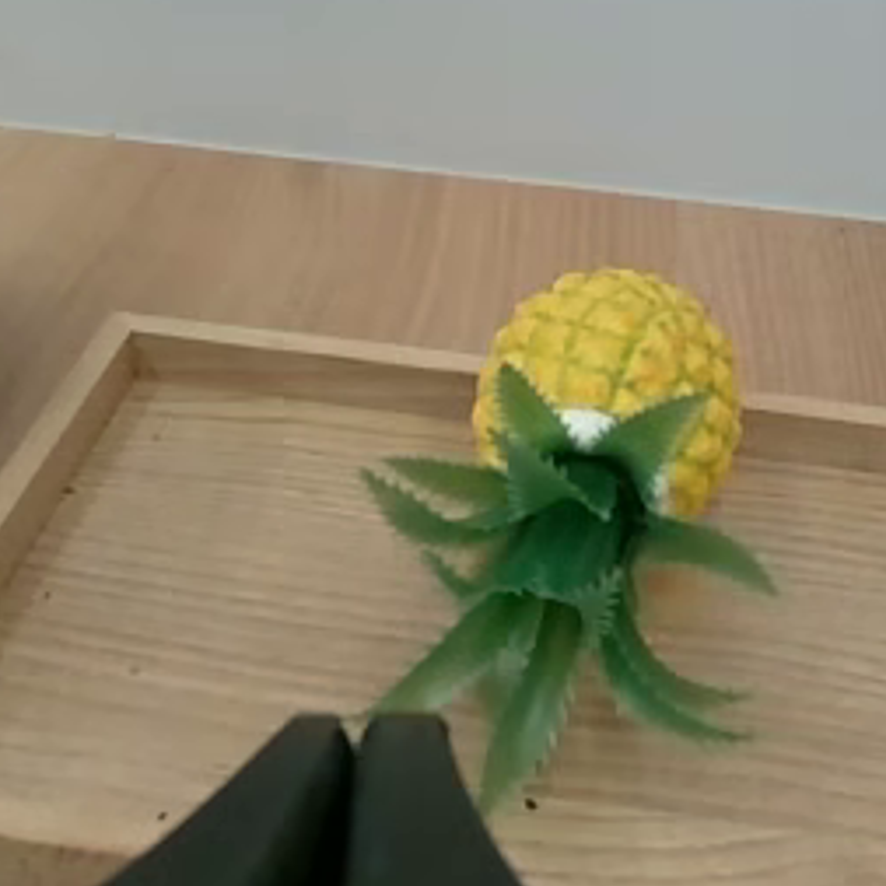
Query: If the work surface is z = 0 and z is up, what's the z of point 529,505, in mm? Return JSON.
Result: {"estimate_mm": 53}
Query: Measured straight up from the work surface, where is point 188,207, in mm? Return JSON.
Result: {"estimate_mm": 0}
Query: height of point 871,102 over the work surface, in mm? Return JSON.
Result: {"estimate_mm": 43}
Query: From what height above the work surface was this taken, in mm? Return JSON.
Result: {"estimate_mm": 220}
